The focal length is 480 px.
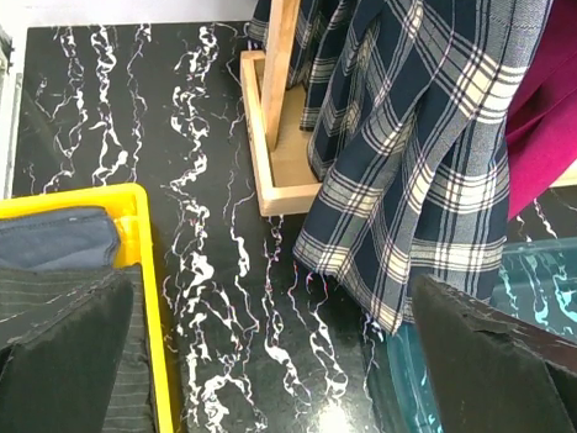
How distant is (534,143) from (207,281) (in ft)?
1.275

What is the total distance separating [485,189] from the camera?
344 millimetres

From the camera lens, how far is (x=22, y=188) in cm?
61.9

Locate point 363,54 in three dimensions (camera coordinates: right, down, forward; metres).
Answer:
(0.070, -0.152, 0.453)

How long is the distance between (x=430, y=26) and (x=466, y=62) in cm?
4.3

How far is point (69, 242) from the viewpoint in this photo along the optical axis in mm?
551

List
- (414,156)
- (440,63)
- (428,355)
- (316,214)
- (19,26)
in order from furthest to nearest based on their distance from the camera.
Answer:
(19,26), (316,214), (414,156), (440,63), (428,355)

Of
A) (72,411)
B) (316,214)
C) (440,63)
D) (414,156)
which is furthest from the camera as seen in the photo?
(316,214)

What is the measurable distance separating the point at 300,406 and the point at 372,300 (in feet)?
0.596

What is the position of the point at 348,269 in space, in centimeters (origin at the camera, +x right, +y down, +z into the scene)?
(6.0, 5.3, 48.2)

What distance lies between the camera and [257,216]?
2.095 feet

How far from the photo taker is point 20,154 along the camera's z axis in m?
0.639

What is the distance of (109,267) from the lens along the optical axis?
53.9cm

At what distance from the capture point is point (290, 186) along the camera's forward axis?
2.154 ft

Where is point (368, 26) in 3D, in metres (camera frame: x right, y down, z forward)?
(0.069, -0.166, 0.421)

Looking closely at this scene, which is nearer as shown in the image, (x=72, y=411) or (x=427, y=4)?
(x=72, y=411)

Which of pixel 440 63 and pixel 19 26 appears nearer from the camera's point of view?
pixel 440 63

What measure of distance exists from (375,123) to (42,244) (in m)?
0.404

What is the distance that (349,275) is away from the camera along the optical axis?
1.578ft

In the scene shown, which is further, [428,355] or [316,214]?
[316,214]

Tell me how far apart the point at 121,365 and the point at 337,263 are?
0.254 m

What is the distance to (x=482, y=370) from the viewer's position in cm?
10.2
